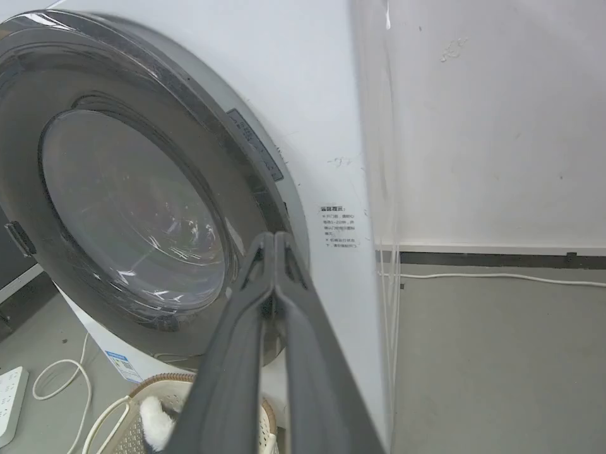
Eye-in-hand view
Q: How much more distant than point 128,27 is point 485,98? Round it. Answer in a sentence.
A: The camera's distance to point 485,98 is greater than its distance to point 128,27 by 43cm.
Q: what depth is point 431,34 at
Round it. Answer in a sentence.
A: The distance from the camera to point 431,34 is 63cm.
Q: What's the camera depth reading for point 74,259? Round it. Answer in a sentence.
A: Point 74,259 appears at a camera distance of 46cm.
Q: From point 426,171, how far is point 431,34? Round it. Answer in a sentence.
A: The distance of point 426,171 from point 431,34 is about 29cm.
Q: distance point 485,98 and point 74,259
Round it. Answer in a sentence.
A: Taking depth into account, point 485,98 and point 74,259 are 83cm apart.
